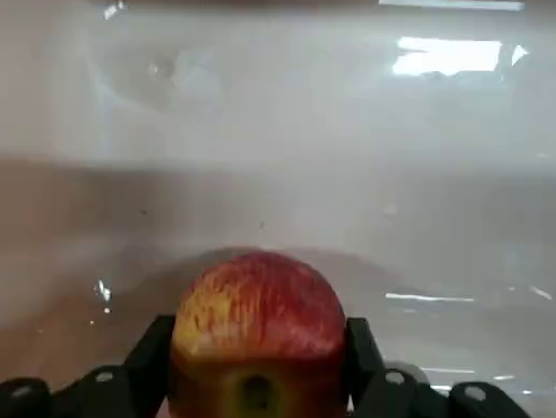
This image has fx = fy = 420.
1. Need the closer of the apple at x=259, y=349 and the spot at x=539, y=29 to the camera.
apple at x=259, y=349
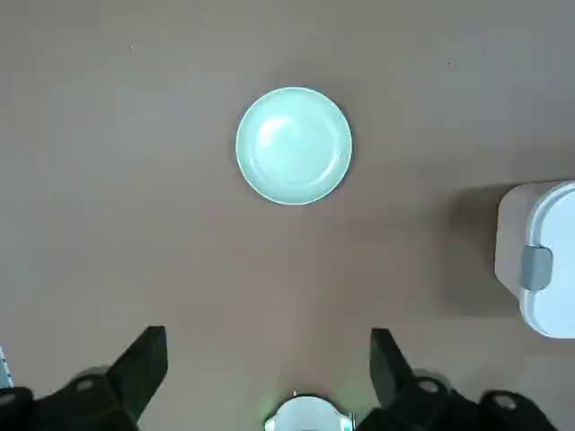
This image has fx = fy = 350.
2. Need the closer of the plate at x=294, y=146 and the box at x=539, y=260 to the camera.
box
